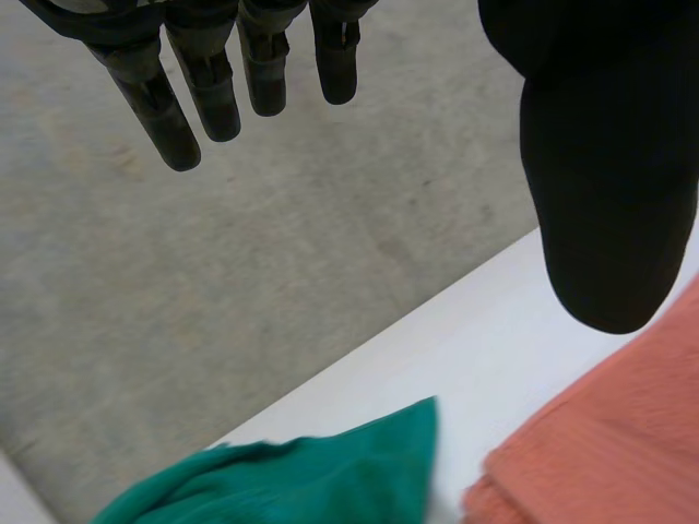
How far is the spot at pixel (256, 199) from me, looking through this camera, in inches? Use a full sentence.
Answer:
The camera is separated from the spot at pixel (256, 199) by 25.1 in.
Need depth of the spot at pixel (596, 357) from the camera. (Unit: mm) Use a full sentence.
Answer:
The distance between the lens and the spot at pixel (596, 357) is 332 mm.
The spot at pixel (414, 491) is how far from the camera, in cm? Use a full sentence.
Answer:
The camera sees the spot at pixel (414, 491) at a depth of 28.0 cm.
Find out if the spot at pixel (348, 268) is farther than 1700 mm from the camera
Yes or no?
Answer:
No.
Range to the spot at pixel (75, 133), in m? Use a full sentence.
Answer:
The spot at pixel (75, 133) appears at a camera distance of 0.572 m.
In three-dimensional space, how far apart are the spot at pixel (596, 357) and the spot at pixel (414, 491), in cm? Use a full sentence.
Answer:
The distance separating the spot at pixel (596, 357) and the spot at pixel (414, 491) is roughly 17.7 cm.
